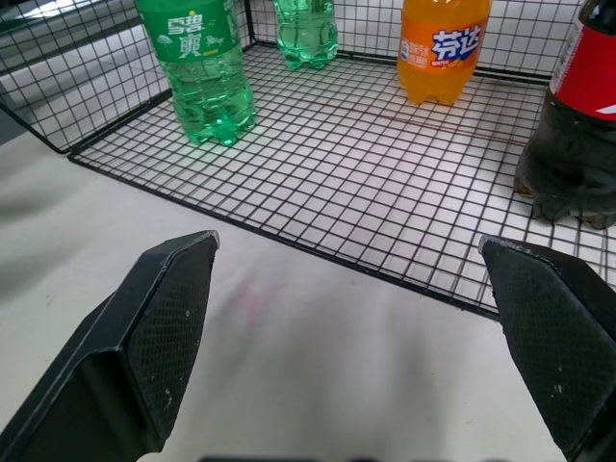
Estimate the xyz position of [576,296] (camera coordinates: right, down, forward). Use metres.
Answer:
(0.048, 0.012, 0.066)

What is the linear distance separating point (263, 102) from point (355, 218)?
174mm

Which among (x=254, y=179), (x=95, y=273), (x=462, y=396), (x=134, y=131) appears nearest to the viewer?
(x=462, y=396)

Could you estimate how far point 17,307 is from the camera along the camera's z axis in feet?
0.638

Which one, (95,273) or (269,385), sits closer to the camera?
(269,385)

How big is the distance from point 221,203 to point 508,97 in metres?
0.248

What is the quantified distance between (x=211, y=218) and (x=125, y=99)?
0.693ft

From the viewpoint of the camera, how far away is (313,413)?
0.485 ft

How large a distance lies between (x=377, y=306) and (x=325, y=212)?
0.236 ft

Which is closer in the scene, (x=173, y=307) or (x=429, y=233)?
(x=173, y=307)

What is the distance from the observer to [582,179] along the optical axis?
0.619ft

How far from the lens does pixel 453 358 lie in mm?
159

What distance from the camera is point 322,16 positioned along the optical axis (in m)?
0.377

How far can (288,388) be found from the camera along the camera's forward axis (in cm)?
15.5

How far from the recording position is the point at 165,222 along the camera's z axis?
0.235m

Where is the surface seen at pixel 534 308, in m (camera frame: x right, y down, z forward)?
(0.048, 0.016, 0.077)

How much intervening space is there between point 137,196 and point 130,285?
206 millimetres

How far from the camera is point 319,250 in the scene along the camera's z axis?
0.208 meters

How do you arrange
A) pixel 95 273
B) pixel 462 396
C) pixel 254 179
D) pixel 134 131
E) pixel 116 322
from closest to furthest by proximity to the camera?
pixel 116 322 < pixel 462 396 < pixel 95 273 < pixel 254 179 < pixel 134 131

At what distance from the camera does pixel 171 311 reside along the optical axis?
7.4cm

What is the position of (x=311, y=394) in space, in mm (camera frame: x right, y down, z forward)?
(4, 67, 153)

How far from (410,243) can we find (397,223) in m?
0.016

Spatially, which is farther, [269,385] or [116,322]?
[269,385]
